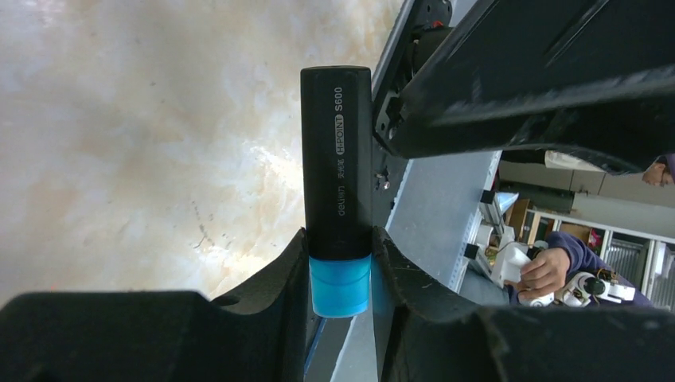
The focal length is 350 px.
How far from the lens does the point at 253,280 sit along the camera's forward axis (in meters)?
0.09

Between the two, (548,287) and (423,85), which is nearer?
(423,85)

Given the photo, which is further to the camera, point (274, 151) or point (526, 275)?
point (526, 275)

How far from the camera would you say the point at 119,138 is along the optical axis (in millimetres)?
152

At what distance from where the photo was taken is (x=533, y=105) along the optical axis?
0.297ft

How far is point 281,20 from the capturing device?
8.42 inches

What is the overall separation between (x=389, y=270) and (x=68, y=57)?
0.14 meters

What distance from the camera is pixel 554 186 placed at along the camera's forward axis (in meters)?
3.42

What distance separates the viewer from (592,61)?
86 millimetres

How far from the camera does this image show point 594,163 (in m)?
0.18

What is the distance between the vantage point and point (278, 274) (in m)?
0.09

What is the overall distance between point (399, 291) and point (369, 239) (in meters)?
0.06

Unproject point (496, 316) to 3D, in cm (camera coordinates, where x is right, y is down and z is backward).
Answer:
(1.7, 1.4, -3.7)

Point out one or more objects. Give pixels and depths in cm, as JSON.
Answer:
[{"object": "blue cap", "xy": [339, 287], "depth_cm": 14.5}, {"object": "thick black pen", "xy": [336, 159], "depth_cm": 12.4}]

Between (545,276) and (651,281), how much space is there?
3.12 meters

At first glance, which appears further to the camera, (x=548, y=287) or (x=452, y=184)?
(x=548, y=287)

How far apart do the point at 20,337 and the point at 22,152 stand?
0.13 metres

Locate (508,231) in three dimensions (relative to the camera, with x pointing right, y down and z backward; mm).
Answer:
(454, 113, -942)
